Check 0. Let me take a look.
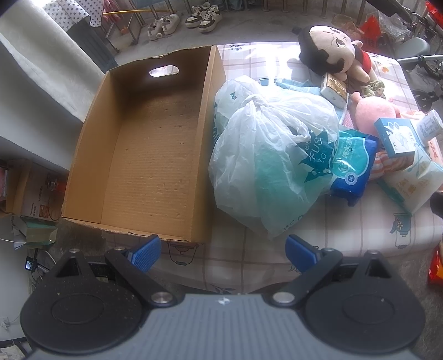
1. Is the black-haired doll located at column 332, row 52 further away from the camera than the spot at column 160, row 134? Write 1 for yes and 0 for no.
0
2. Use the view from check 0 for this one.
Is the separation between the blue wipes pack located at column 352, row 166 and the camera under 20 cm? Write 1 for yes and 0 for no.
0
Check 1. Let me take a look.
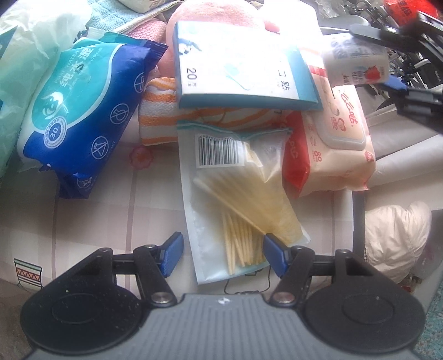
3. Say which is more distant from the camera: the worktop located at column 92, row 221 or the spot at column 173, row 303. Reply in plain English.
Between the worktop located at column 92, row 221 and the spot at column 173, row 303, the object deeper in the scene is the worktop located at column 92, row 221.
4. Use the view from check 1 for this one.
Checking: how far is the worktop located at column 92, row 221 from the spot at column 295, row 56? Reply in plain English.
The distance from the worktop located at column 92, row 221 to the spot at column 295, row 56 is 29 cm.
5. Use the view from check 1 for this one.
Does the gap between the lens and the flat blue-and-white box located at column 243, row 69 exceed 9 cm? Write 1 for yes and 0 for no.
1
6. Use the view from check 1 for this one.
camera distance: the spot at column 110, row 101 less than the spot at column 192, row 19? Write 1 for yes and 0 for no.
1
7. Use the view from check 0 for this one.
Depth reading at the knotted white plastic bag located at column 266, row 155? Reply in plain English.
The knotted white plastic bag located at column 266, row 155 is at a depth of 24 cm.
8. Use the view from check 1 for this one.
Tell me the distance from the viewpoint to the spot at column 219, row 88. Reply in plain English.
The distance from the camera to the spot at column 219, row 88 is 15 cm.
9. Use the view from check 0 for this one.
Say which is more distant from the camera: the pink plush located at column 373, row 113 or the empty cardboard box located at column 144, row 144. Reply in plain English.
Of the two, the pink plush located at column 373, row 113 and the empty cardboard box located at column 144, row 144, the farther is the empty cardboard box.
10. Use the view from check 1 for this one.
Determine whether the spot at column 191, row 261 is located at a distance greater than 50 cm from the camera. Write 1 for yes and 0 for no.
0
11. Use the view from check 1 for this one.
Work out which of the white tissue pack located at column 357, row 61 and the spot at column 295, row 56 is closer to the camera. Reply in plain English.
Checking the white tissue pack located at column 357, row 61 against the spot at column 295, row 56, the one with less depth is the white tissue pack located at column 357, row 61.
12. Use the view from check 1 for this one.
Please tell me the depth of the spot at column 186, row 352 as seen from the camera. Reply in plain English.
The spot at column 186, row 352 is at a depth of 4 cm.
